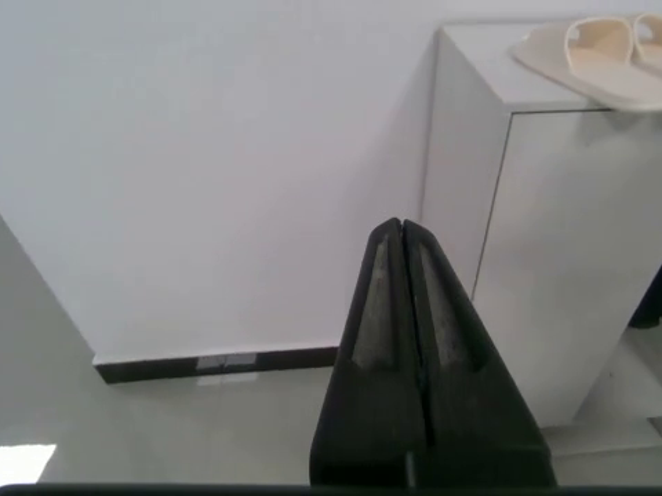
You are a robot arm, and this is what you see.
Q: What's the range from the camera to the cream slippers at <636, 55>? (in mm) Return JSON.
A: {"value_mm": 451}
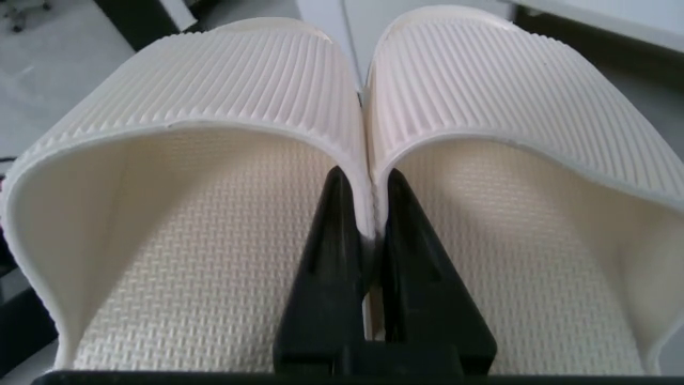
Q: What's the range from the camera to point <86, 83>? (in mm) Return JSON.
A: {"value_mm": 1970}
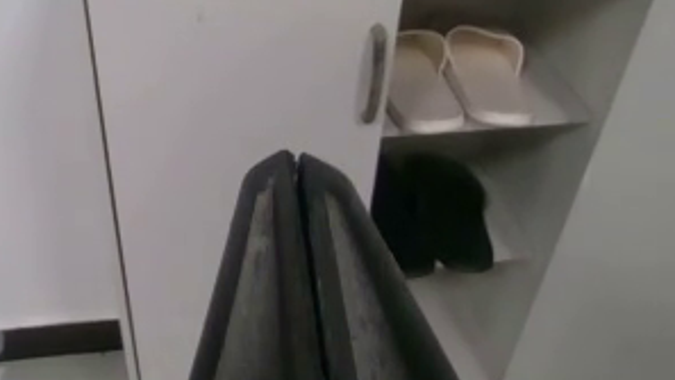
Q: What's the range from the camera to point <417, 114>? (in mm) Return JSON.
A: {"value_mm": 770}
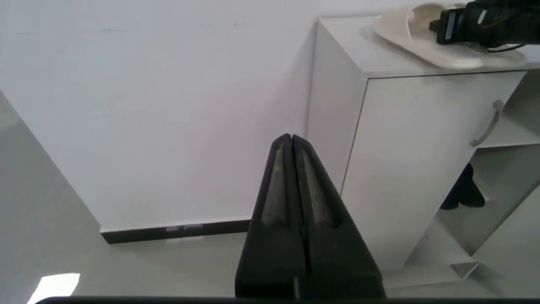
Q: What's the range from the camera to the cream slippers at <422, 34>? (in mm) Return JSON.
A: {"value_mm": 451}
